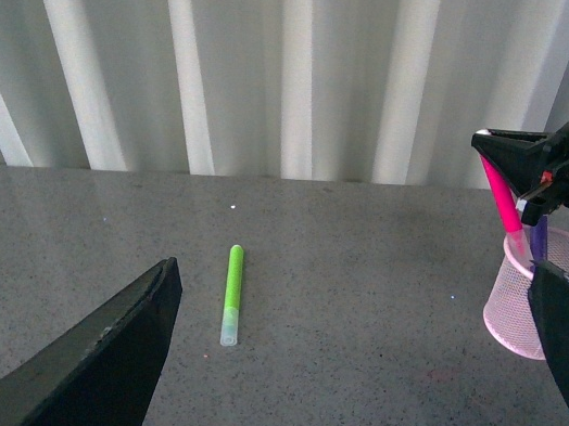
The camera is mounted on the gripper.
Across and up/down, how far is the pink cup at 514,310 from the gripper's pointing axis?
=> 0.18 m right, then 0.23 m down
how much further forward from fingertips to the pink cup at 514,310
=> 0.21 m
